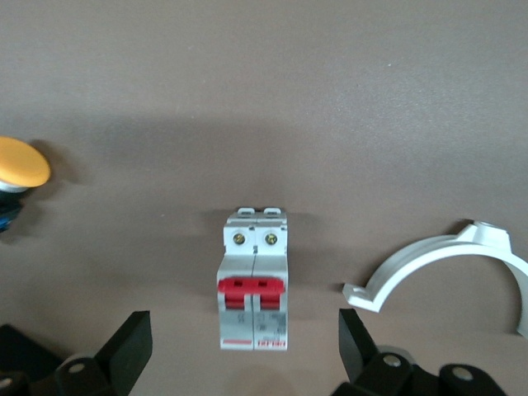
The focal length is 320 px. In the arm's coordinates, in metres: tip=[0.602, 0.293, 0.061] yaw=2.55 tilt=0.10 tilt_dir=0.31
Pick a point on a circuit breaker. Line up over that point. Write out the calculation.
Circuit breaker: at (252, 281)
Spot straight below the gripper: (245, 315)
Gap right in the picture ~ 0.005 m
Gap up in the picture ~ 0.023 m
Picture right, in the arm's axes = (cos(yaw), sin(yaw)) = (cos(2.55), sin(2.55)) = (-0.830, 0.558)
Picture up, in the arm's axes = (-sin(yaw), cos(yaw)) = (-0.558, -0.830)
Move = gap right * picture right + gap up * picture up = 0.005 * (-0.830, 0.558) + 0.023 * (-0.558, -0.830) = (-0.017, -0.016) m
New position = tip + move = (0.602, 0.293) + (-0.017, -0.016) = (0.585, 0.277) m
Length of the move = sqrt((-0.017)**2 + (-0.016)**2) = 0.023 m
Lined up to begin with (within 0.02 m)? 0.023 >= 0.02, so no
